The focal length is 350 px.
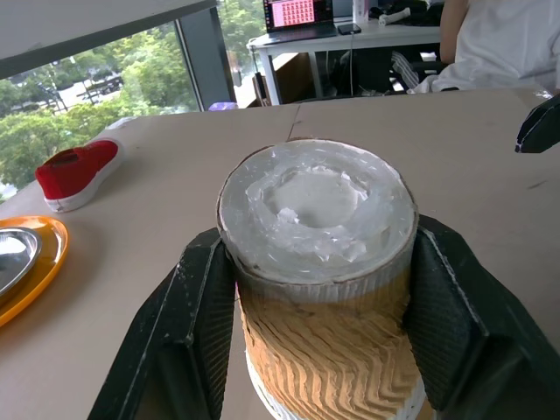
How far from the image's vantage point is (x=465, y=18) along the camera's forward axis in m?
1.01

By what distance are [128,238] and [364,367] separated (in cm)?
34.5

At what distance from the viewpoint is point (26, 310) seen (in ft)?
1.00

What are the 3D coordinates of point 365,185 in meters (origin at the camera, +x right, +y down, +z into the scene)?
(0.021, -0.007, 0.088)

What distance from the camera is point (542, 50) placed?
2.958 ft

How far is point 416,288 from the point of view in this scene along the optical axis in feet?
0.26

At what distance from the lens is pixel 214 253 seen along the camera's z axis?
3.12 inches

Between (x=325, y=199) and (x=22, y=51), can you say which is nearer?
(x=325, y=199)

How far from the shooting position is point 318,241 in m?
0.08

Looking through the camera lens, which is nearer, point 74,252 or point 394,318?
point 394,318

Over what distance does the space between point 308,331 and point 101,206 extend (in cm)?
43.5

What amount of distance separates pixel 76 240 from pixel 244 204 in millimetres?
373

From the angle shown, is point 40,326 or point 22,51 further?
point 22,51

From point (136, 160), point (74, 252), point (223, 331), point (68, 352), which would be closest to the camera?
point (223, 331)

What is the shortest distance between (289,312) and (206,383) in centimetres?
2.2

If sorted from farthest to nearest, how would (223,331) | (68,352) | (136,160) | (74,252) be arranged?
(136,160)
(74,252)
(68,352)
(223,331)

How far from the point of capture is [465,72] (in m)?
0.97

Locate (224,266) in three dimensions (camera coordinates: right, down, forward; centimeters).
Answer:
(-1.3, 1.3, 8.2)

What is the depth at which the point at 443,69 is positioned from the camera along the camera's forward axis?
1.10 meters

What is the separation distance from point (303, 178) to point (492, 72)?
1101 millimetres

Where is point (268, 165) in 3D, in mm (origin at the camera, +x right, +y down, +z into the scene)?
(-4, -13, 97)

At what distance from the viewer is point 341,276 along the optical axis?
0.07 metres

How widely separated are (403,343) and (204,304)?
0.167ft
